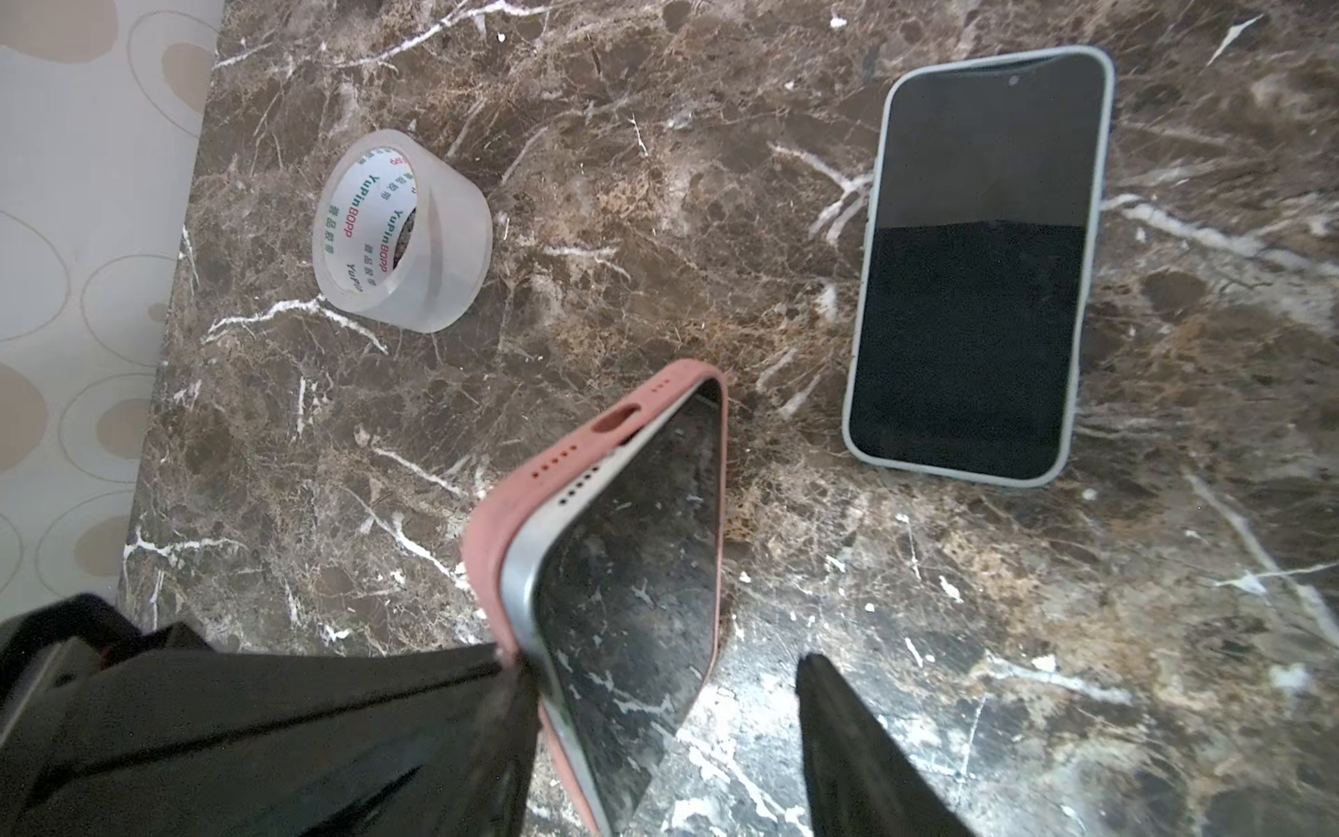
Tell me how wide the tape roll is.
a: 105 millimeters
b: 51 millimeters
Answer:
a
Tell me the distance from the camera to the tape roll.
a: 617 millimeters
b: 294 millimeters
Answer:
b
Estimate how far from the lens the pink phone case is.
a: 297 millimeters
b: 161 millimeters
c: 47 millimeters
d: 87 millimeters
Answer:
d
